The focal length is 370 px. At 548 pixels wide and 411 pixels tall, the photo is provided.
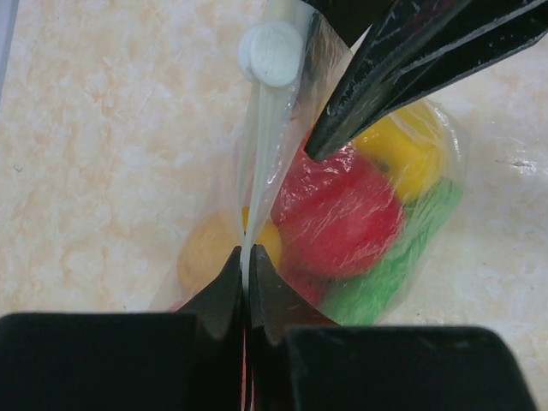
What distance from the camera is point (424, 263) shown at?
345 mm

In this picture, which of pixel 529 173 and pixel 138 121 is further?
pixel 138 121

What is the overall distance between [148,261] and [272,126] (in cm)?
34.2

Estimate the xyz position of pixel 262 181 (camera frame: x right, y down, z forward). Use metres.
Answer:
(-0.004, -0.007, 0.110)

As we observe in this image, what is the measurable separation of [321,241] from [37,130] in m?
0.44

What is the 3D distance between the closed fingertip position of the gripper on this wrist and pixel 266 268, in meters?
0.03

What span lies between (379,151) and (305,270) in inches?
3.32

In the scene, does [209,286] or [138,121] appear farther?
[138,121]

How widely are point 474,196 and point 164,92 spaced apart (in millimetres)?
343

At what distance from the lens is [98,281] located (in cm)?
41.5

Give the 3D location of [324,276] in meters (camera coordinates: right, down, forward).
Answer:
(0.028, 0.039, 0.209)

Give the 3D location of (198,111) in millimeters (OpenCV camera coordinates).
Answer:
(-86, -106, 413)

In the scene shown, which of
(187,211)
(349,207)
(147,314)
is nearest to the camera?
(147,314)

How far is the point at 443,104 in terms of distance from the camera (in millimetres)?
358

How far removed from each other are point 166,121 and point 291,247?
0.925 feet

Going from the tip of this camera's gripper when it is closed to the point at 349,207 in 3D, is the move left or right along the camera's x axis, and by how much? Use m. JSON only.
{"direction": "right", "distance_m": 0.051}

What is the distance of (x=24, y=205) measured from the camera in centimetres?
45.2

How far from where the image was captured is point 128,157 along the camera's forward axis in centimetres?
42.6

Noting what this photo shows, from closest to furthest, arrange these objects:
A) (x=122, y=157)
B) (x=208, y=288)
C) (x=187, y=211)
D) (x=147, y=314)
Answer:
(x=147, y=314)
(x=208, y=288)
(x=187, y=211)
(x=122, y=157)

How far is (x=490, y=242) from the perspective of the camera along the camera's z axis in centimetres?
33.5

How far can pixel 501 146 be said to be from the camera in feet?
1.12

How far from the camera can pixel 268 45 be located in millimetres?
95

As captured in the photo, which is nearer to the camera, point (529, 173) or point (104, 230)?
point (529, 173)

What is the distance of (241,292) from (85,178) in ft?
1.34

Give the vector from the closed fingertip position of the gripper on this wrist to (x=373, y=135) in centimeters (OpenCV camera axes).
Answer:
(6.9, -6.1, 7.8)

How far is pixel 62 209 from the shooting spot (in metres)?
0.44

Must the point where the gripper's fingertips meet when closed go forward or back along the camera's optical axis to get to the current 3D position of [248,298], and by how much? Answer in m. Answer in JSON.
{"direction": "back", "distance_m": 0.051}
